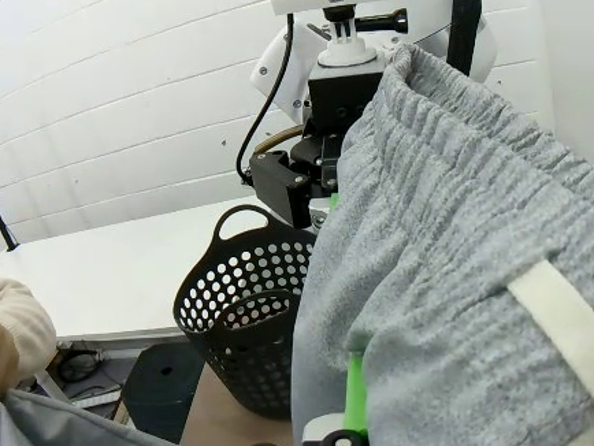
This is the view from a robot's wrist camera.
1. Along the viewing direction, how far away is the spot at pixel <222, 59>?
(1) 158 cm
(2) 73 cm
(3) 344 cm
1
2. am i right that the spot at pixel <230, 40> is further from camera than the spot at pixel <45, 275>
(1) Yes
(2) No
1
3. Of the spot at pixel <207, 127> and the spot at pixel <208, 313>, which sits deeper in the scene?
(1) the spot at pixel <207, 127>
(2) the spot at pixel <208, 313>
1
